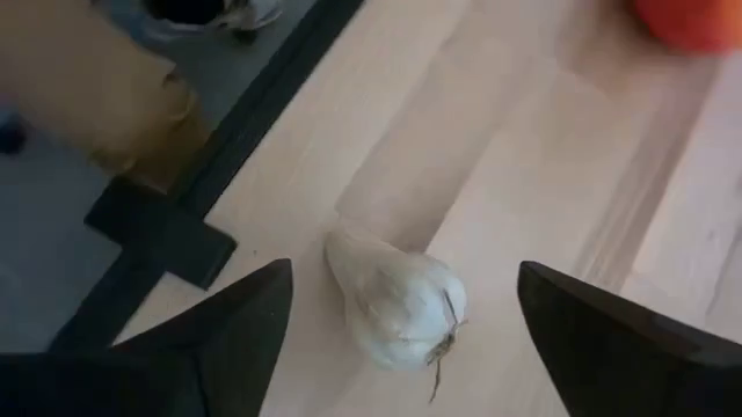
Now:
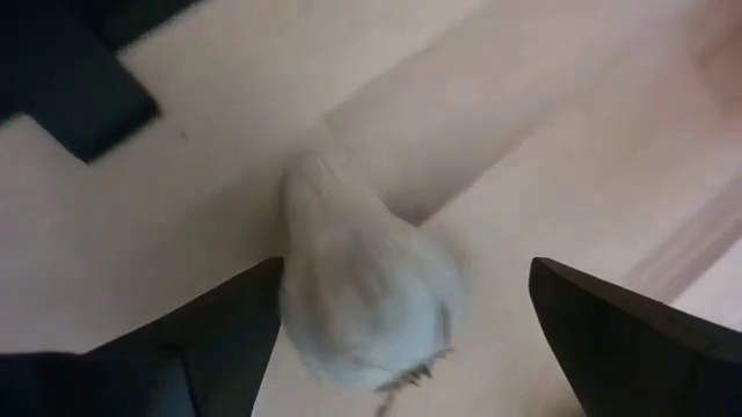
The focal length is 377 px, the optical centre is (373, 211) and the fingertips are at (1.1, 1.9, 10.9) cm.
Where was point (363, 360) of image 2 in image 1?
[408, 339]
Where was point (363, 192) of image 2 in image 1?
[374, 242]
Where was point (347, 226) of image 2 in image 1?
[371, 266]
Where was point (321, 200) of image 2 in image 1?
[351, 258]
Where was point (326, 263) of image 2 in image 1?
[366, 292]
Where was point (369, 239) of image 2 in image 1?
[385, 267]
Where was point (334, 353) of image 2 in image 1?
[387, 342]
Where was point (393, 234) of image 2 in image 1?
[400, 260]
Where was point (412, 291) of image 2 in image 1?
[421, 288]
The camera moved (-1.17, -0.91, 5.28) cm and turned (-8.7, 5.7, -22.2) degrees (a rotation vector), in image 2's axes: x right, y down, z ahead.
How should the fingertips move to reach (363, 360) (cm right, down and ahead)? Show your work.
Same point in image 1: (408, 339)
Lens distortion: small
With the camera's turn undone = (408, 339) rotated by (8.7, -5.7, 22.2) degrees = (332, 276)
Disparity in y = 276 − 360 = -84 px
Pixels from centre = 276 − 211 = 65 px
Depth = (focal length × move down − pixels from centre × move ahead) / disparity = (377 × (-0.91) − 65 × 5.28) / (-84) = (-343.07 − 343.2) / (-84) = -686.27 / (-84) = 8.2 cm
Right of the camera = (x − centre x) × depth / focal length = (363 − 373) × 8.2 / 377 = -0.2 cm
Down from the camera = (y − centre y) × depth / focal length = (360 − 211) × 8.2 / 377 = 3.2 cm
Offset = (right, down, depth) − fingertips = (-0.2, 3.2, 8.2) − (1.1, 1.9, 10.9) = (-1.3, 1.3, -2.7) cm
If I closed now, would that point be between the fingertips? maybe
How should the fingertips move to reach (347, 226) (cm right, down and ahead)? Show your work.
Same point in image 1: (371, 266)
Lens distortion: small
With the camera's turn undone = (371, 266) rotated by (8.7, -5.7, 22.2) degrees = (325, 198)
Disparity in y = 198 − 226 = -28 px
Pixels from centre = 198 − 211 = -13 px
Depth = (focal length × move down − pixels from centre × move ahead) / disparity = (377 × (-0.91) − (-13) × 5.28) / (-28) = (-343.07 − (-68.64)) / (-28) = -274.43 / (-28) = 9.8 cm
Right of the camera = (x − centre x) × depth / focal length = (347 − 373) × 9.8 / 377 = -0.7 cm
Down from the camera = (y − centre y) × depth / focal length = (226 − 211) × 9.8 / 377 = 0.4 cm
Offset = (right, down, depth) − fingertips = (-0.7, 0.4, 9.8) − (1.1, 1.9, 10.9) = (-1.8, -1.5, -1.1) cm
If I closed now, would that point be between the fingertips? maybe
